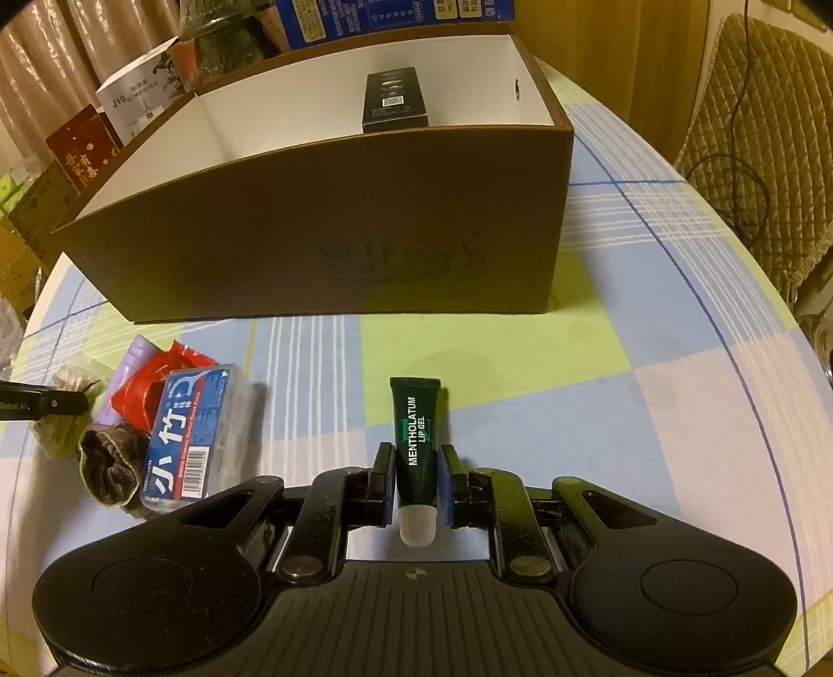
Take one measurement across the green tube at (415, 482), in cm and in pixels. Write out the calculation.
Physical span ≈ 6.2 cm
Edges: (415, 377), (415, 546)
Apparent span = 546 - 377 = 169 px
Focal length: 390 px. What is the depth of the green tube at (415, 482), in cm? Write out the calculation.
Depth = focal length · physical span / apparent span = 390 · 6.2 / 169 = 14.3 cm
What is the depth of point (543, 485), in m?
0.168
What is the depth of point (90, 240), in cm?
18.4
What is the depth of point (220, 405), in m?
0.182
